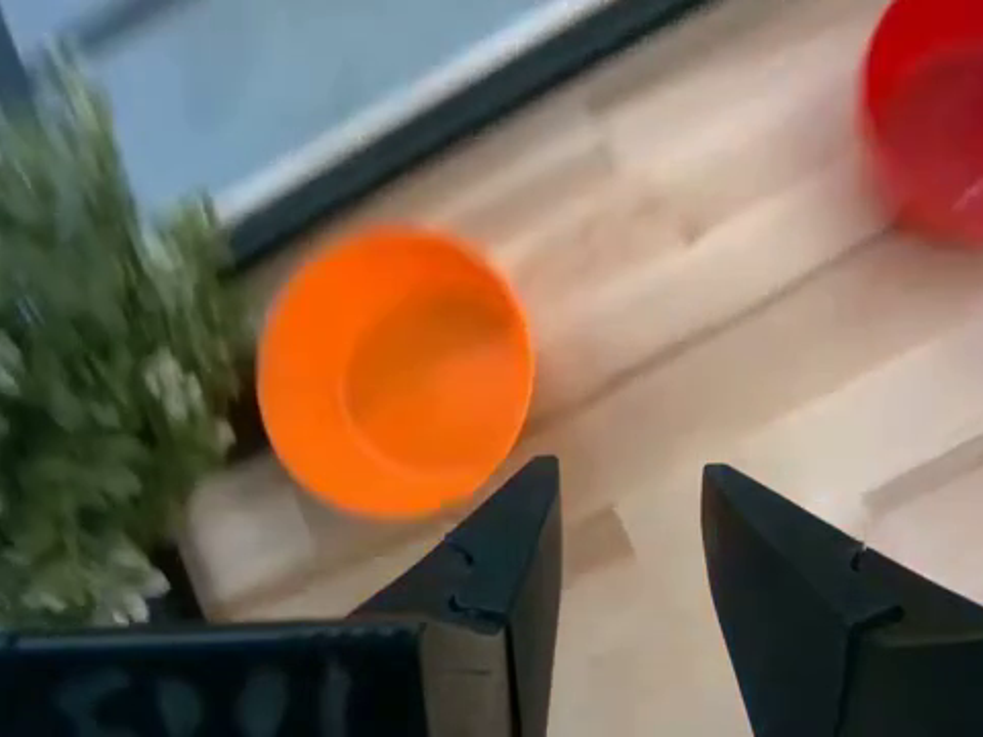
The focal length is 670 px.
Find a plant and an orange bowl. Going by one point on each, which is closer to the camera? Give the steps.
Plant: at (39, 369), depth ≈ 18.3 cm
Orange bowl: at (398, 369), depth ≈ 33.1 cm
Comparison: 18.3 < 33.1
Answer: plant
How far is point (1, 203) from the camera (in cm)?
19.9
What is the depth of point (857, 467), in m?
0.31
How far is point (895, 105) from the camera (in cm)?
32.3
